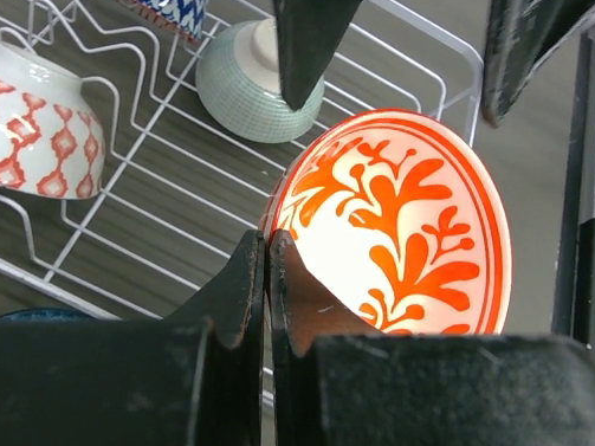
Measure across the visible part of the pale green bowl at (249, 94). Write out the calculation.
True size ~ 10.4 cm
Edges: (217, 36), (299, 135)
Apparent size = sqrt((299 - 217)**2 + (135 - 36)**2) = 129 px
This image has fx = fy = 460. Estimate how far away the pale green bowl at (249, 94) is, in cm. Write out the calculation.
Distance = focal length * true size / apparent size = 460 * 10.4 / 129 = 37.1 cm
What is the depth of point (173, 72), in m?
0.388
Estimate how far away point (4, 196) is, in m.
0.299
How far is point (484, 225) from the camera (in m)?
0.192
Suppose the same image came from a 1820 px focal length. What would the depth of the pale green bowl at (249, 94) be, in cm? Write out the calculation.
Distance = focal length * true size / apparent size = 1820 * 10.4 / 129 = 146.7 cm
